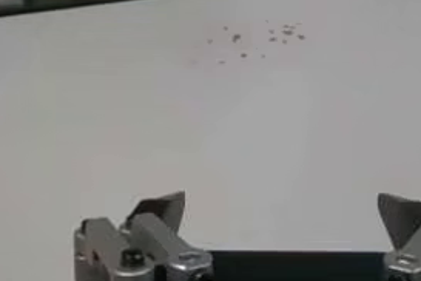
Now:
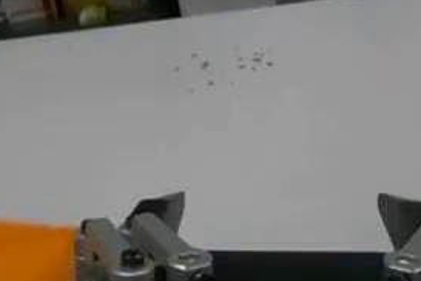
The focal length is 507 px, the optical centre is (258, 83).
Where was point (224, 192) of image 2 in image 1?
[257, 162]
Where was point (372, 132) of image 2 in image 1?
[402, 105]
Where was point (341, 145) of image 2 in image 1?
[371, 118]
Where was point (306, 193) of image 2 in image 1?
[337, 164]
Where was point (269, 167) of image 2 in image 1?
[300, 138]
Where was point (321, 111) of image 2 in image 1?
[351, 85]
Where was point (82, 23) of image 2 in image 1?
out of view
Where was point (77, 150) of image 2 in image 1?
[113, 120]
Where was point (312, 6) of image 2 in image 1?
out of view
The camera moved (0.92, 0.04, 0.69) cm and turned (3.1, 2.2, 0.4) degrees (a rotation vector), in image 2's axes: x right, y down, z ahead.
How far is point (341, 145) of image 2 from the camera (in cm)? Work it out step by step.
Same point in image 1: (371, 118)
Lens distortion: small
Corrected for the turn = (371, 118) rotated by (-3.1, -2.2, -0.4) degrees = (352, 145)
Shift in x = 352 − 341 = 11 px
Pixels from centre = 352 − 258 = 94 px
Depth = (focal length × move right − pixels from centre × move ahead) / shift = (507 × 0.92 − 94 × 0.69) / 11 = (466.44 − 64.86) / 11 = 401.58 / 11 = 36.5 cm
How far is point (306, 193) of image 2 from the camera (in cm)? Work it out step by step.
Same point in image 1: (337, 164)
Lens distortion: small
Corrected for the turn = (337, 164) rotated by (-3.1, -2.2, -0.4) degrees = (319, 191)
Shift in x = 319 − 306 = 13 px
Pixels from centre = 319 − 258 = 61 px
Depth = (focal length × move right − pixels from centre × move ahead) / shift = (507 × 0.92 − 61 × 0.69) / 13 = (466.44 − 42.09) / 13 = 424.35 / 13 = 32.6 cm
